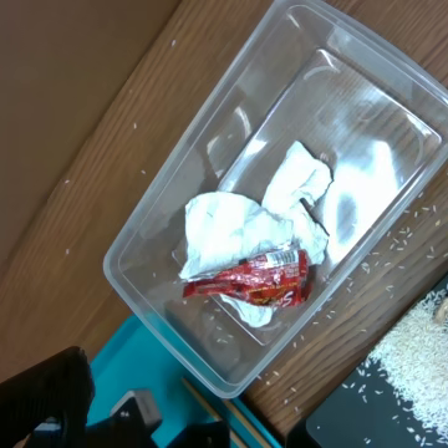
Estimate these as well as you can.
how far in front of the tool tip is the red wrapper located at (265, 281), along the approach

Around 279mm forward.

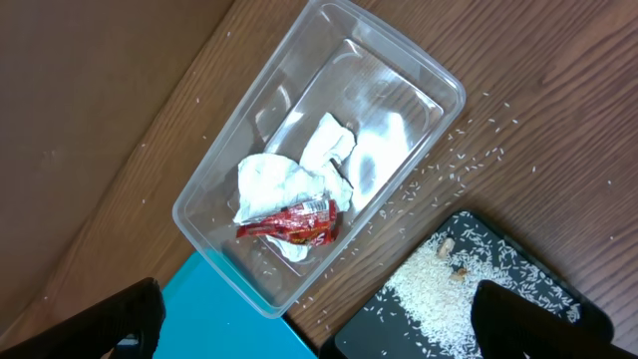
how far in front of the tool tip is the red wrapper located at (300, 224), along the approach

Around 281mm forward.

